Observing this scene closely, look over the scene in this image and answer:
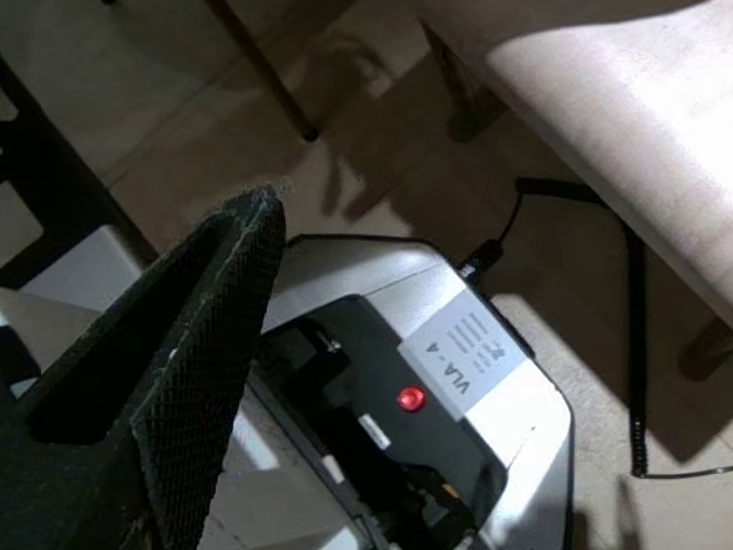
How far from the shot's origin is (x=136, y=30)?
131.8cm

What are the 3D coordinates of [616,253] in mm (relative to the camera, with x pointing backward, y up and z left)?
(-1093, 30, -351)

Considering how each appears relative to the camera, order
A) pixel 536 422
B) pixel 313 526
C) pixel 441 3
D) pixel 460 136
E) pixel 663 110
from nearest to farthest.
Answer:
pixel 663 110 → pixel 441 3 → pixel 313 526 → pixel 536 422 → pixel 460 136

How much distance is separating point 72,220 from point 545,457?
19.04 inches

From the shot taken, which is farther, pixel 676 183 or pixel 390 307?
pixel 390 307

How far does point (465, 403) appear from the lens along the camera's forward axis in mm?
833

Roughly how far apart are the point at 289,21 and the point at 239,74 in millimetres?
109

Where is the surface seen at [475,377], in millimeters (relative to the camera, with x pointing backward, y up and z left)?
(-835, -105, -115)

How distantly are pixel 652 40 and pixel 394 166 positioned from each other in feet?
2.747

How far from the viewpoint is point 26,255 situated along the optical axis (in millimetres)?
601

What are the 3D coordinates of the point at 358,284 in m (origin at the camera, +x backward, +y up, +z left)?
(-0.885, -0.010, 0.005)

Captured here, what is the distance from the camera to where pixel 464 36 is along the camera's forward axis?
1.265 ft

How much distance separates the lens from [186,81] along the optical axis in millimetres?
1279

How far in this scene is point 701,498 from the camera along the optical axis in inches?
38.98

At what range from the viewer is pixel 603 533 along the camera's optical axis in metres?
1.014

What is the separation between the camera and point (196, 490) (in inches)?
3.71

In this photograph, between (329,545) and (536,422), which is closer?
(329,545)

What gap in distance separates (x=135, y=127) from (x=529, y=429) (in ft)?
2.600

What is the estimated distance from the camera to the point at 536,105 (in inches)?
14.61

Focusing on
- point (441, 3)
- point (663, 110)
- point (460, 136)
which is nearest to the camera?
point (663, 110)

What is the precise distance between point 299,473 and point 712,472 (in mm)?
687

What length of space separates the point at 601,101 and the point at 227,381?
282 millimetres
